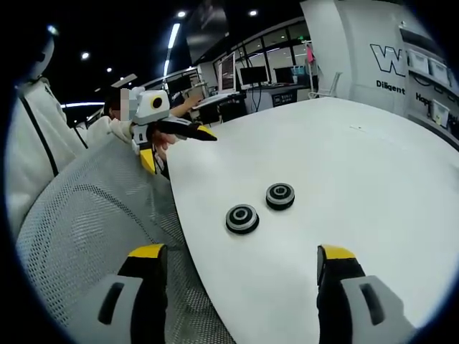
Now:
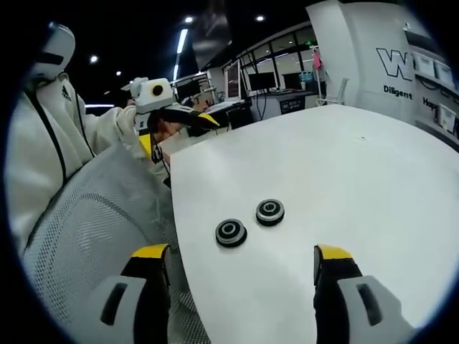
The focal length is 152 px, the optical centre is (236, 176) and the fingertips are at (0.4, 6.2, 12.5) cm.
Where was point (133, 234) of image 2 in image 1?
[131, 227]
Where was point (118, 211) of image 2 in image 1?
[116, 203]
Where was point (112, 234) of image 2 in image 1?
[109, 227]
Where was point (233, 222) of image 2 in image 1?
[244, 207]
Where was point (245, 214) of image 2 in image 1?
[254, 198]
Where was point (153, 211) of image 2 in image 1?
[152, 202]
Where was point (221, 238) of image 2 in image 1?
[233, 224]
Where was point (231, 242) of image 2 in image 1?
[243, 229]
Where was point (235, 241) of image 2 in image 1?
[247, 228]
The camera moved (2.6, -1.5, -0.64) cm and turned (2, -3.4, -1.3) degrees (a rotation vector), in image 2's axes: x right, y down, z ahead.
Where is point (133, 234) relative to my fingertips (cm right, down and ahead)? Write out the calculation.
In image 1: (131, 227)
Lens distortion: too large to triangulate
Estimated depth ~ 19.4 cm
Right of the camera ~ -16.9 cm
Down from the camera ~ 9.6 cm
Offset = (right, down, depth) - fingertips = (-16.9, 9.6, 19.4) - (0.4, 6.2, 12.5) = (-17.3, 3.4, 6.9) cm
Is that point where the fingertips would close? no
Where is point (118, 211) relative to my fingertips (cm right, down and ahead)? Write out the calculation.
In image 1: (116, 203)
Lens distortion: too large to triangulate
Estimated depth ~ 19.5 cm
Right of the camera ~ -19.8 cm
Down from the camera ~ 5.9 cm
Offset = (right, down, depth) - fingertips = (-19.8, 5.9, 19.5) - (0.4, 6.2, 12.5) = (-20.2, -0.3, 7.0) cm
Is that point where the fingertips would close? no
